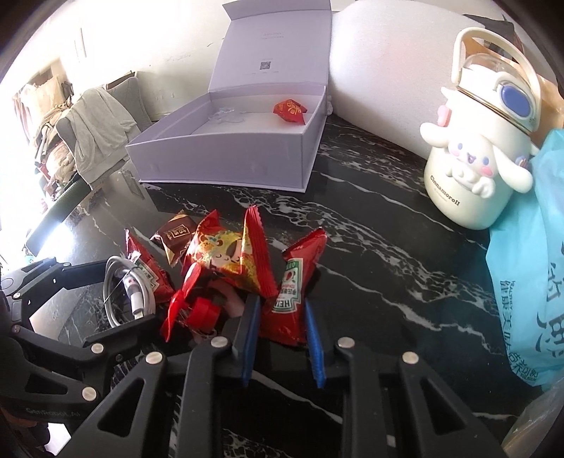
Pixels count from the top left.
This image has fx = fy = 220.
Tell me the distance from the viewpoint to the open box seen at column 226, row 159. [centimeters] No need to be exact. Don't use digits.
Nineteen centimetres.
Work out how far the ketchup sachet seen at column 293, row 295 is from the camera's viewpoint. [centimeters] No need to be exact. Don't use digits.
Twelve centimetres.
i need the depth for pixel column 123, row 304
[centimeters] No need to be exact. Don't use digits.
Fourteen centimetres.
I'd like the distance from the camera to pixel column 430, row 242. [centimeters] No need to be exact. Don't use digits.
Fifteen centimetres.
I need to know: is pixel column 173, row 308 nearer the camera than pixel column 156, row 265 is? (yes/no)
Yes.
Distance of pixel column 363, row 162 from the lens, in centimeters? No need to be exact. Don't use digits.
Twenty-two centimetres.
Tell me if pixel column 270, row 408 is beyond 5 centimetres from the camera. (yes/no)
Yes.
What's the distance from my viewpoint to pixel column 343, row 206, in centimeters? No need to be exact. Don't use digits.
Eighteen centimetres.
